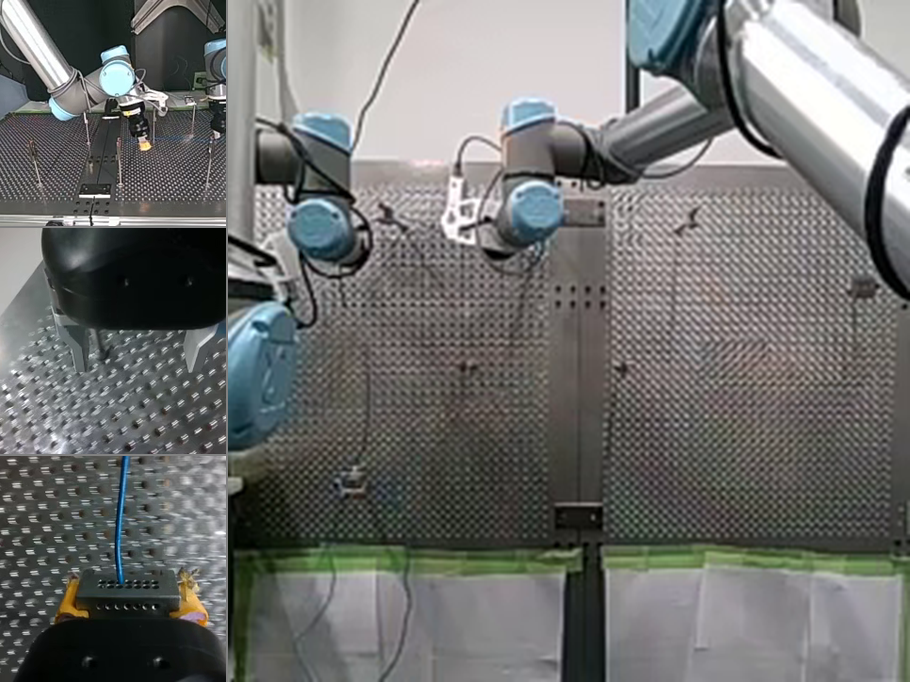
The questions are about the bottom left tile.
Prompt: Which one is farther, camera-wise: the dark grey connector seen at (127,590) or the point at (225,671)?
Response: dark grey connector seen at (127,590)

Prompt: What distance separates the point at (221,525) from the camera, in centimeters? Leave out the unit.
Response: 26.0

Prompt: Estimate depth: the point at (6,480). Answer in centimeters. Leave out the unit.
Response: 27.5

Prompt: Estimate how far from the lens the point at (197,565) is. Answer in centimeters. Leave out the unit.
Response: 26.8

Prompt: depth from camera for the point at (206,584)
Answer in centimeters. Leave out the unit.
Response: 27.0

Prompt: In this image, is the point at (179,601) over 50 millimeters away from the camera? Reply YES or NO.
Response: YES

